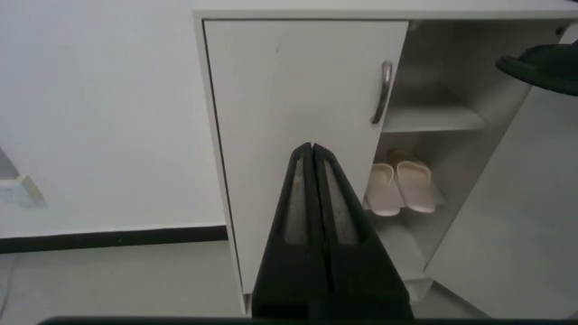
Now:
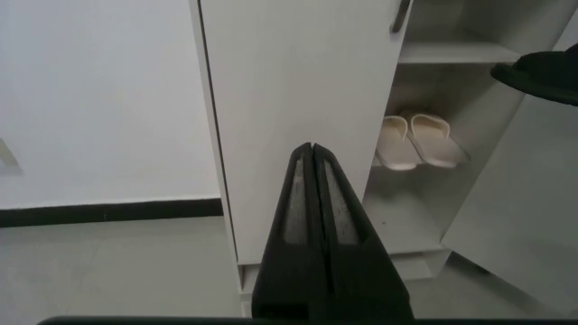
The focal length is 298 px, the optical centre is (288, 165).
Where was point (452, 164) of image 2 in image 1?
[431, 209]
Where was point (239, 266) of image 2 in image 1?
[244, 295]
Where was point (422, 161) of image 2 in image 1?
[405, 205]
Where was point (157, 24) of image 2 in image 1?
[172, 85]
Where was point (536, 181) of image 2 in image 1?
[501, 230]
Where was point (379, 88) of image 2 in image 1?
[364, 162]
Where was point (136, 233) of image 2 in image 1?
[149, 257]
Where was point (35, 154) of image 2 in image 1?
[59, 190]
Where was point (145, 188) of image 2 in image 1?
[157, 217]
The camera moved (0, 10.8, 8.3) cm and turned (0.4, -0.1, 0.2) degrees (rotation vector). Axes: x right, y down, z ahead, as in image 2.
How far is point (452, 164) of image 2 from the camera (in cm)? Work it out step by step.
In image 1: (431, 209)
Lens distortion: small
Without the rotation = (431, 209) rotated by (-0.4, 0.1, -0.2) degrees = (432, 211)
Shift in y = 211 - 164 = 47 px
Pixels from centre = 211 - 165 = 46 px
Depth = (focal length * move down - pixels from centre * move ahead) / shift = (298 * 10.8 - 46 * 8.3) / 47 = (3218.4 - 381.8) / 47 = 2836.6 / 47 = 60.4 cm
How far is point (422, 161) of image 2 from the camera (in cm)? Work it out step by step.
In image 1: (405, 205)
Lens distortion: small
Without the rotation = (405, 205) rotated by (-0.4, 0.1, -0.2) degrees = (406, 207)
Shift in y = 207 - 161 = 46 px
Pixels from centre = 207 - 165 = 42 px
Depth = (focal length * move down - pixels from centre * move ahead) / shift = (298 * 10.8 - 42 * 8.3) / 46 = (3218.4 - 348.6) / 46 = 2869.8 / 46 = 62.4 cm
